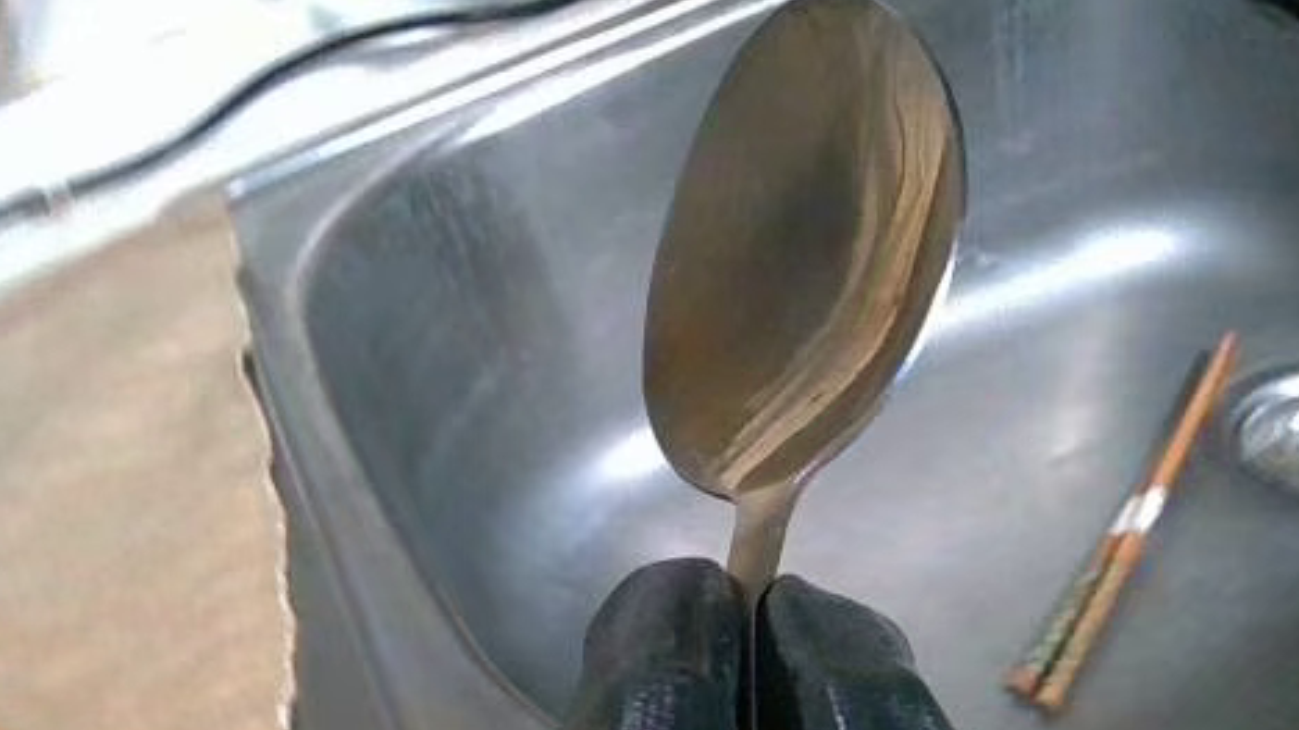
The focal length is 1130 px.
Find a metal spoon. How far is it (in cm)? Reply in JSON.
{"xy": [811, 251], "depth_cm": 12.5}
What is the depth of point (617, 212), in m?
0.451
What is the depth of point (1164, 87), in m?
0.506
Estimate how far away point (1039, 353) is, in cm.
52.5
